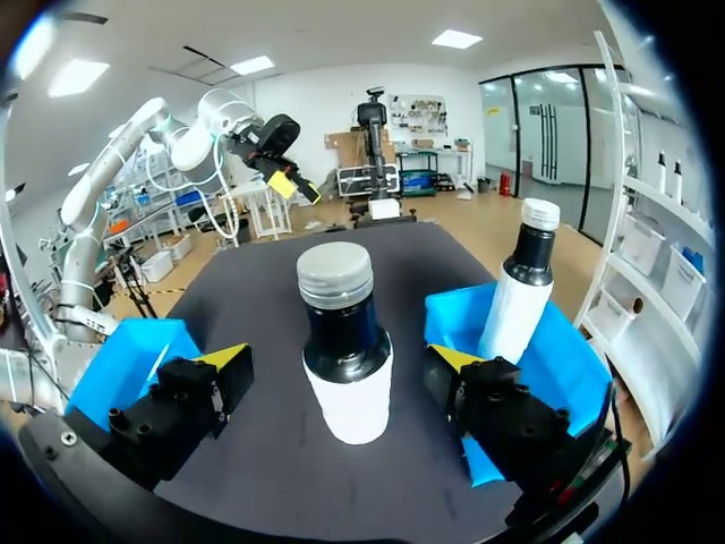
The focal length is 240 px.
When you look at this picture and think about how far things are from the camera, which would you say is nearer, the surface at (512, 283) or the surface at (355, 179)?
the surface at (512, 283)
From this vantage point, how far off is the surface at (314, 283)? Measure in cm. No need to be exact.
11cm
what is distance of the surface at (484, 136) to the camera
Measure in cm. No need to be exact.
368cm
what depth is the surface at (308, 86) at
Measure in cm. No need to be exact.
321cm
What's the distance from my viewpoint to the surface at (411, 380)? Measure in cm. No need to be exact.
26cm
